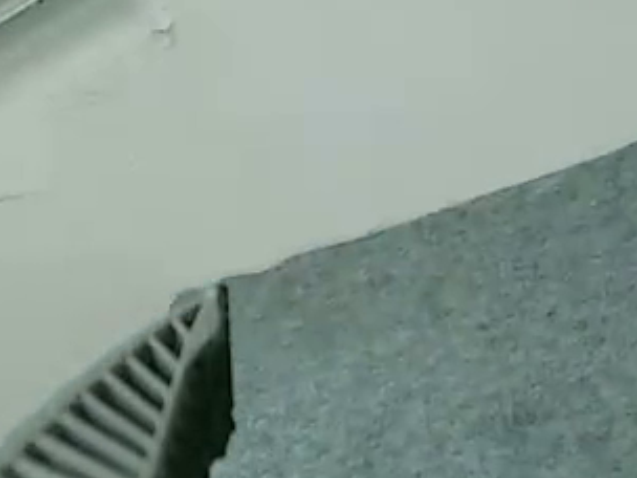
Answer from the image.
1. What is the distance between the camera and pixel (340, 313)?
approximately 0.568 metres
2. Tell me the distance between the camera and pixel (126, 137).
approximately 0.637 metres
3. In this image, is pixel (139, 187) over 1.6 metres away from the camera? (Y/N)
N
4. Depth estimate for pixel (401, 57), please.
approximately 0.541 metres
5. Give me the range from the camera to pixel (464, 36).
approximately 0.521 metres
